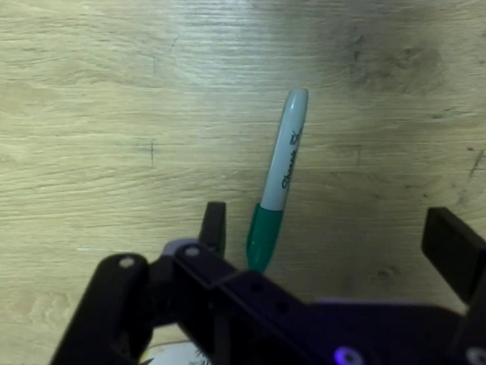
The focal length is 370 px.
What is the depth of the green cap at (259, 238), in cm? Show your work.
Real size: about 2.1 cm
Edges: (248, 235), (275, 242)
Apparent size = sqrt((275 - 248)^2 + (242 - 235)^2) = 28 px
Depth = focal length * real size / apparent size = 370 * 2.1 / 28 = 27.8 cm
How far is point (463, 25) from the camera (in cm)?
25.5
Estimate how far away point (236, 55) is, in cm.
26.3
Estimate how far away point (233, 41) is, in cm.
26.1
